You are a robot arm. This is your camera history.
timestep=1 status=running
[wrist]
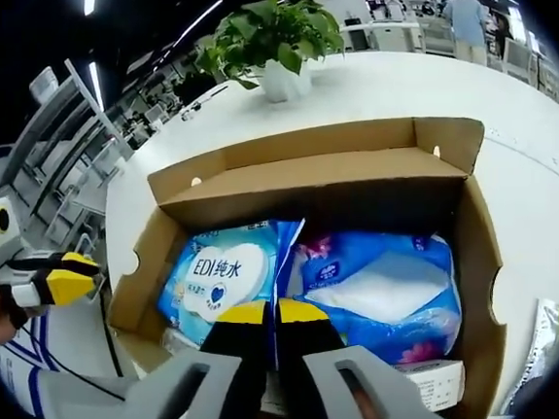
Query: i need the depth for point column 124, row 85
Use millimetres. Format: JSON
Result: {"estimate_mm": 3621}
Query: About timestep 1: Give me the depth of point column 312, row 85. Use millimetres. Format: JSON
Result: {"estimate_mm": 513}
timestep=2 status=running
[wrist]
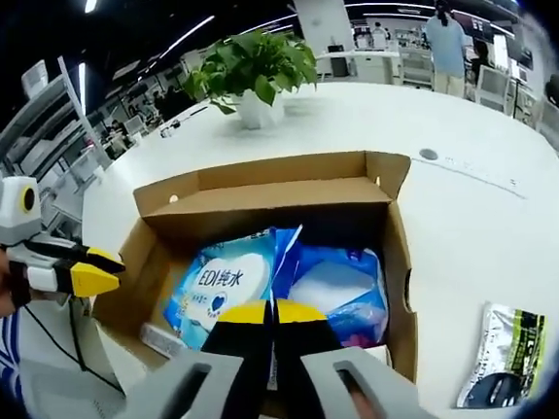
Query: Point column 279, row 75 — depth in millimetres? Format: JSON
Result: {"estimate_mm": 420}
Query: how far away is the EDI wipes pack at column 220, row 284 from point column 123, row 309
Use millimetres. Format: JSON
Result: {"estimate_mm": 147}
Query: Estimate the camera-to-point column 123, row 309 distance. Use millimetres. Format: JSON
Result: {"estimate_mm": 173}
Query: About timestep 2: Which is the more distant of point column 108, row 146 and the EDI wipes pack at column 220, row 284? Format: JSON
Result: {"estimate": "point column 108, row 146"}
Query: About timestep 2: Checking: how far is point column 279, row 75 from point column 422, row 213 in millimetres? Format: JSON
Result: {"estimate_mm": 426}
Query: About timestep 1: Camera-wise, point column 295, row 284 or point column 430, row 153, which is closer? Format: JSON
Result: {"estimate": "point column 295, row 284"}
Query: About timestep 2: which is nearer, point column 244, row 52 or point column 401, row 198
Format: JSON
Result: {"estimate": "point column 401, row 198"}
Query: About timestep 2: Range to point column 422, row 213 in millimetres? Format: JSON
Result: {"estimate_mm": 228}
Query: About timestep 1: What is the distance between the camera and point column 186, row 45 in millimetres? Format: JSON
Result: {"estimate_mm": 3907}
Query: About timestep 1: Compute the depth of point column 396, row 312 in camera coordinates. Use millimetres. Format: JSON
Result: {"estimate_mm": 89}
